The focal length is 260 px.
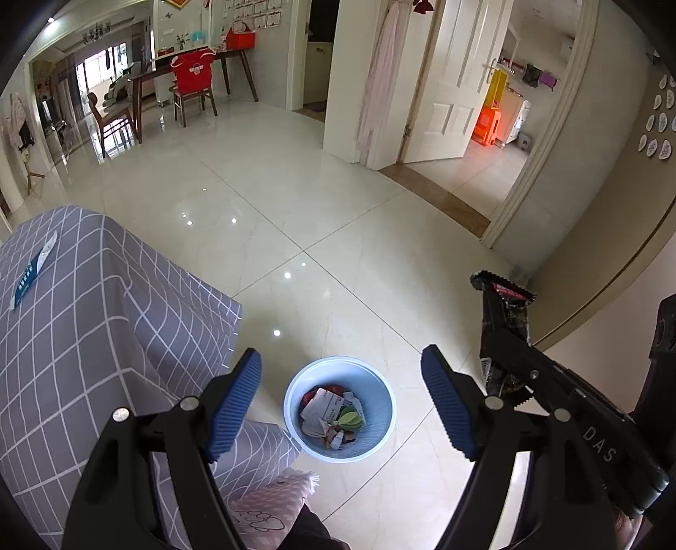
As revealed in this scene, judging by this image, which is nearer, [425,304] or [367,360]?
[367,360]

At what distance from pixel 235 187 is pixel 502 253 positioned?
1458 millimetres

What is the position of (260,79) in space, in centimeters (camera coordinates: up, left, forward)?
(211.5, 84.4, 199.8)

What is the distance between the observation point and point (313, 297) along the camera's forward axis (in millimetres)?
916

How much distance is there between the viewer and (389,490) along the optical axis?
1.861 ft

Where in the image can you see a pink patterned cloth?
[271, 504]

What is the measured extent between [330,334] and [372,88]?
121.1 centimetres

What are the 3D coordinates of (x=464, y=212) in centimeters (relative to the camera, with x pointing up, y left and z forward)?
(41.3, -71.5, 136.6)

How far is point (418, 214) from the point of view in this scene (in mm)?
1279

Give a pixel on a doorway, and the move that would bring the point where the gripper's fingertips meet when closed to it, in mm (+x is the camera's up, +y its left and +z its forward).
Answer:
(486, 148), offset (1500, -1574, 2115)

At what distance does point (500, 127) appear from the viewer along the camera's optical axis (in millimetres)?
2192

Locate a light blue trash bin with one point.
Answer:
[376, 406]

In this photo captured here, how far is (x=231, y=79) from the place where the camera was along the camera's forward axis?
2248 mm

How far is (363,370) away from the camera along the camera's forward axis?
0.564m

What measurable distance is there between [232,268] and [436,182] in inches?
52.31

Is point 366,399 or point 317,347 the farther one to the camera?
point 317,347

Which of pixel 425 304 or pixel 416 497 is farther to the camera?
pixel 425 304

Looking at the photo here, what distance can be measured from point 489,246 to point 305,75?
217.8cm

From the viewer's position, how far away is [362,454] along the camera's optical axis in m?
0.432

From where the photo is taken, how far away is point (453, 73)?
111.7cm

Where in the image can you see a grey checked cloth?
(106,330)

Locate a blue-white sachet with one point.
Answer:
[34,270]
